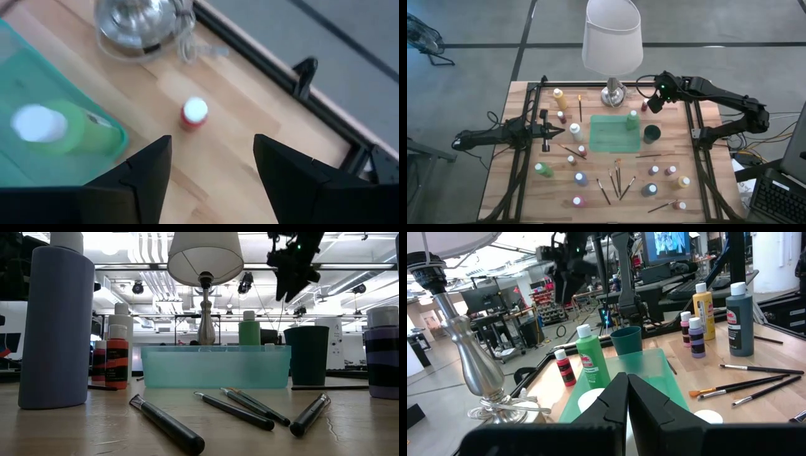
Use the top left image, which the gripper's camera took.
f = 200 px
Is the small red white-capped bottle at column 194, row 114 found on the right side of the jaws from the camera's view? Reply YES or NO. NO
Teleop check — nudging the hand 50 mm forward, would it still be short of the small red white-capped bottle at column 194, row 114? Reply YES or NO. YES
